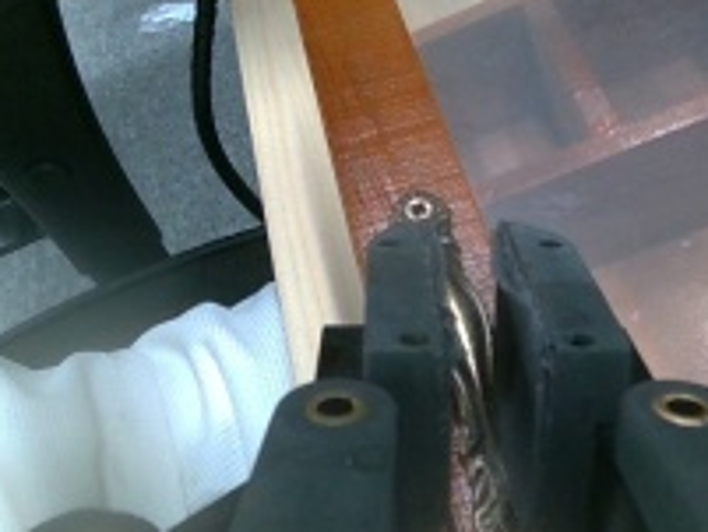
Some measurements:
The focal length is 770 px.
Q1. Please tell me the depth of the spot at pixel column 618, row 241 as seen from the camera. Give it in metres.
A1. 0.166 m.

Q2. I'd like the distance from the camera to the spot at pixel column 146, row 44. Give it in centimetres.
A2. 151.2 cm.

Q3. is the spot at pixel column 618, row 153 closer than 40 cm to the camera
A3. Yes.

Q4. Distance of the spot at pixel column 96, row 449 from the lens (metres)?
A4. 0.328 m.

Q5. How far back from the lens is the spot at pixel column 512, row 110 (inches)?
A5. 7.4 in.

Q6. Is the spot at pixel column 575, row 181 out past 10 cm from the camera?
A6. Yes.

